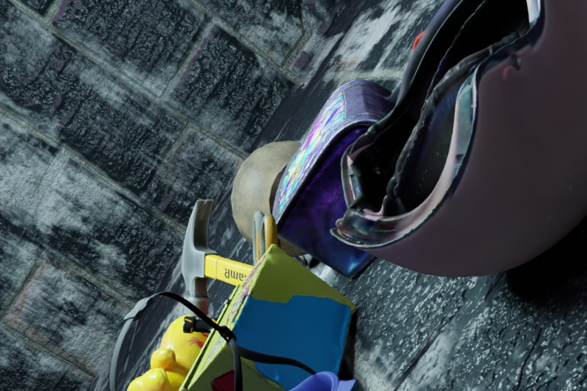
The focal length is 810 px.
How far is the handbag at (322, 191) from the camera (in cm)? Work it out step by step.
Edges: (368, 80), (343, 275)
Real span ≈ 23.3 cm
Span in the image = √((368 - 343)² + (275 - 80)²) = 197 px
Depth = focal length · real span / span in the image = 810 · 23.3 / 197 = 95.8 cm
